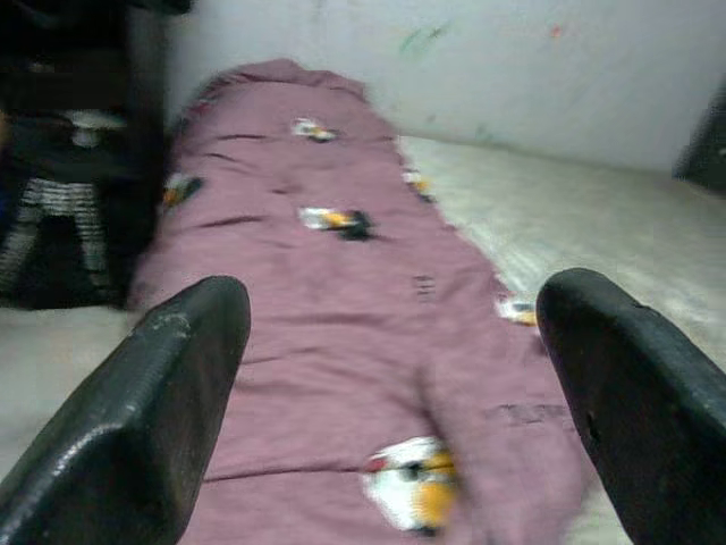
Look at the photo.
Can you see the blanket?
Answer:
Yes
